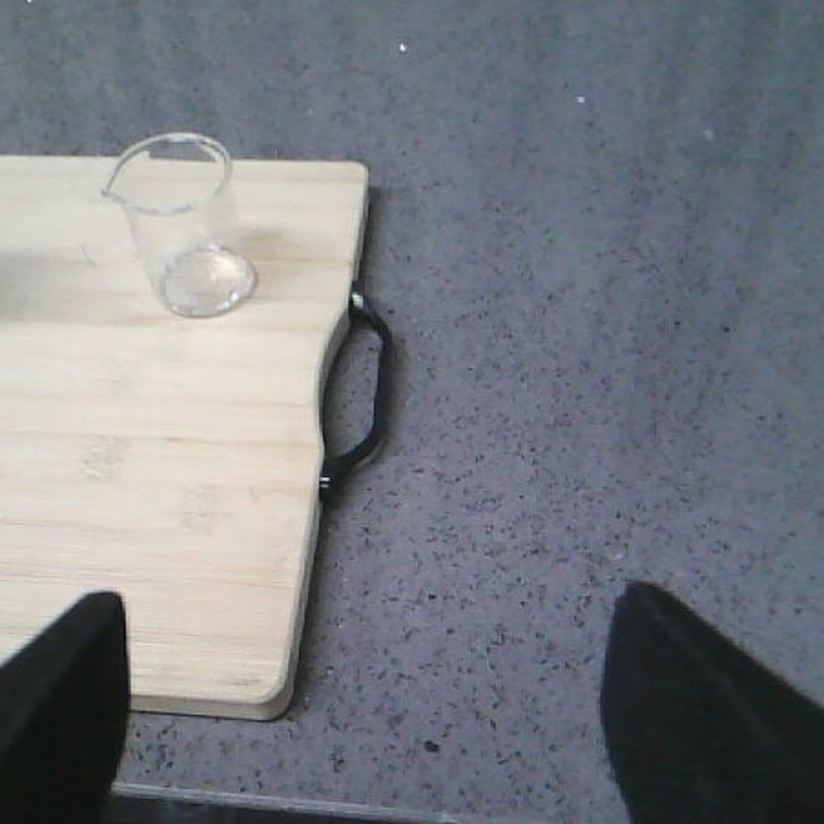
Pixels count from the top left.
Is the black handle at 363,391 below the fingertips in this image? No.
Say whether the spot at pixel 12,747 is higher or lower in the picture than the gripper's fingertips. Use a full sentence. In the picture, the spot at pixel 12,747 appears lower than the gripper's fingertips.
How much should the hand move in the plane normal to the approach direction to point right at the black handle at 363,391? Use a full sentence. It's 0.4 centimeters to the left and 5.7 centimeters down in the gripper's frame.
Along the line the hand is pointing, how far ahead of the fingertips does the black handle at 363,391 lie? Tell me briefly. Around 26.3 centimeters forward.
